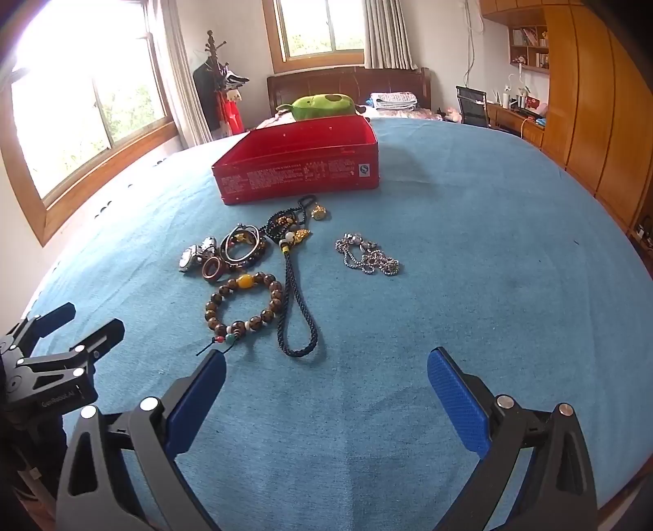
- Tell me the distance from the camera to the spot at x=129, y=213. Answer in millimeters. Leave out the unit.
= 447
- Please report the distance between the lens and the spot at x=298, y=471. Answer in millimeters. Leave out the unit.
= 124
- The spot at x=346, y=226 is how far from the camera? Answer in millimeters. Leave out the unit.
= 282
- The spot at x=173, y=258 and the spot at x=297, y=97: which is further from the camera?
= spot at x=297, y=97
